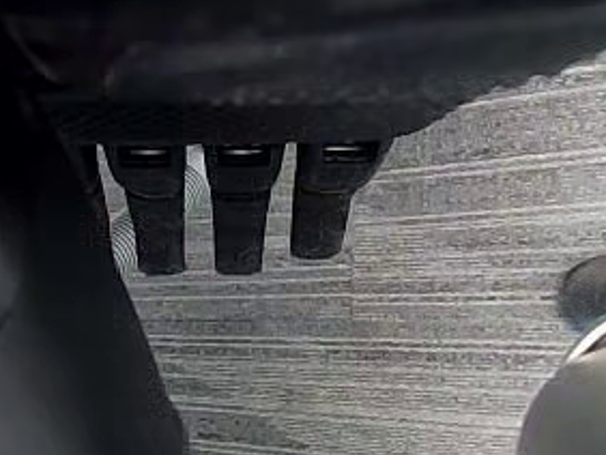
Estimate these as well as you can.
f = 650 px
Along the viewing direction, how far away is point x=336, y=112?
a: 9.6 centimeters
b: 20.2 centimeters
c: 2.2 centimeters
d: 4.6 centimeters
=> a
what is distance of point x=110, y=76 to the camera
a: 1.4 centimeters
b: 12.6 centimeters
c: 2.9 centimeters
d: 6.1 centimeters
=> d
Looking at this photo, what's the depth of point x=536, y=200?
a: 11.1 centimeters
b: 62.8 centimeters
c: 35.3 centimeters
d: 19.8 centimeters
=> b
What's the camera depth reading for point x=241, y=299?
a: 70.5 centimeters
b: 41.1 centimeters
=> a
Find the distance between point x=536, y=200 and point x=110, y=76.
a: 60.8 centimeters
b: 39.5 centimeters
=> a
